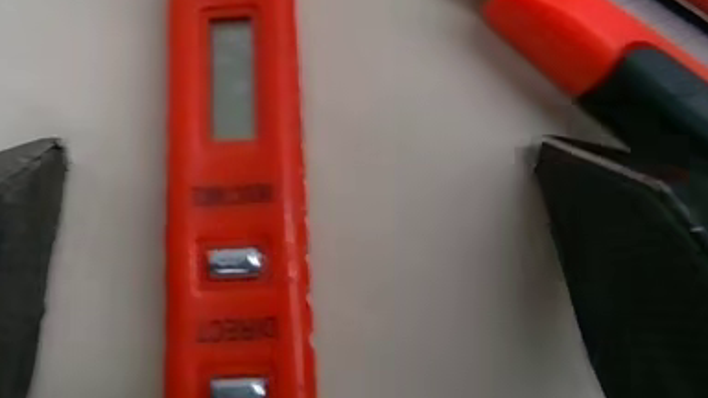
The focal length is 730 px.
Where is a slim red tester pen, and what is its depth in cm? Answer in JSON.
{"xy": [235, 155], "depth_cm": 9.7}
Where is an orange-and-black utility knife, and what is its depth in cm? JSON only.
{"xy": [646, 45], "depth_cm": 9.9}
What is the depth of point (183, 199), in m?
0.10
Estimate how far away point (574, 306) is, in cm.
8.8
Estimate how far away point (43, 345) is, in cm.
9.9
